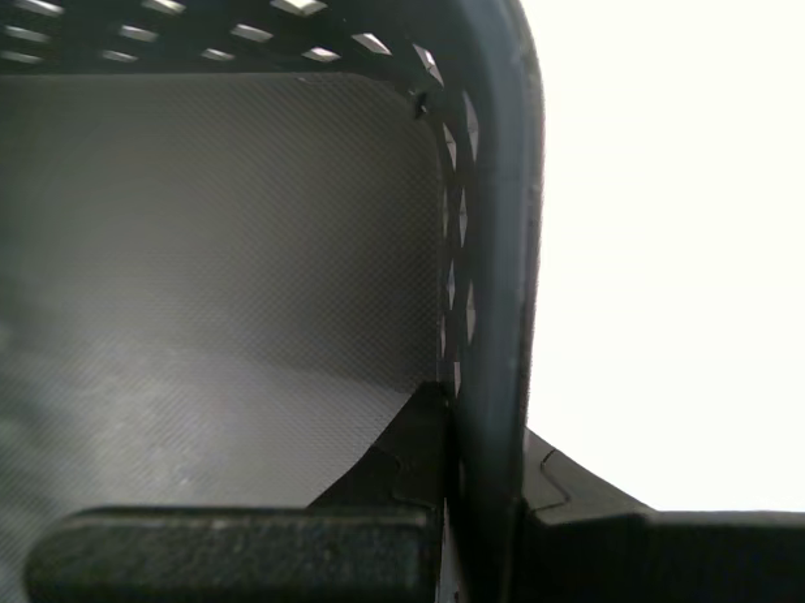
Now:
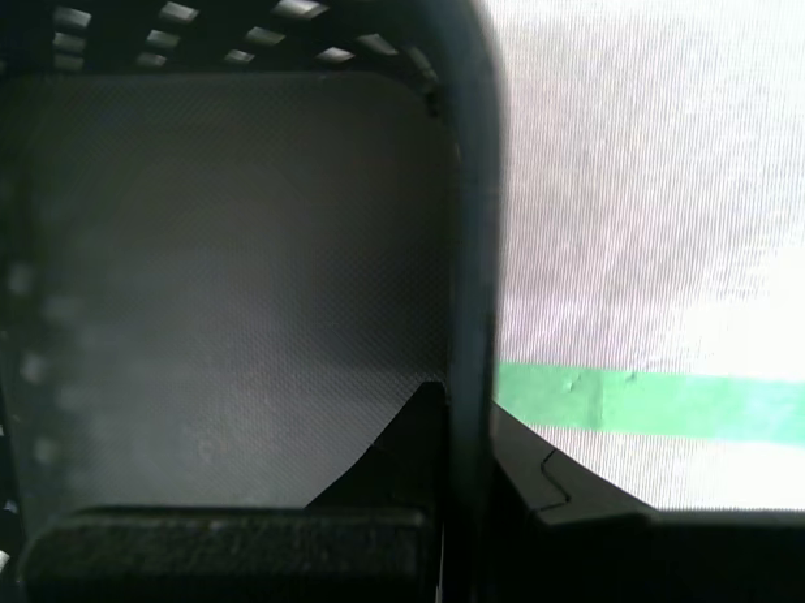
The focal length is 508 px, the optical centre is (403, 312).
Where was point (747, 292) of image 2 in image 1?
out of view
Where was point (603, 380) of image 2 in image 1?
out of view
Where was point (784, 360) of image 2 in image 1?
out of view
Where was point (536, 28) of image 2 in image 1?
out of view
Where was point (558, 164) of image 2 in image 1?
out of view
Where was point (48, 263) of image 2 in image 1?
out of view
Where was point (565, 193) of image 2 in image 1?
out of view
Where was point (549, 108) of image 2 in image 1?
out of view
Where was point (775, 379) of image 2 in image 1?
out of view
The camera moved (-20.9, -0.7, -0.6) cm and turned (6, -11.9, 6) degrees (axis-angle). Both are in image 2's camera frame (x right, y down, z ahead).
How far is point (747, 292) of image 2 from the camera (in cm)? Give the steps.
In image 1: out of view, so can't triangulate
Depth ≈ 13.9 cm
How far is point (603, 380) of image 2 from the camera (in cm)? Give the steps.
In image 1: out of view, so can't triangulate
Depth ≈ 14.9 cm
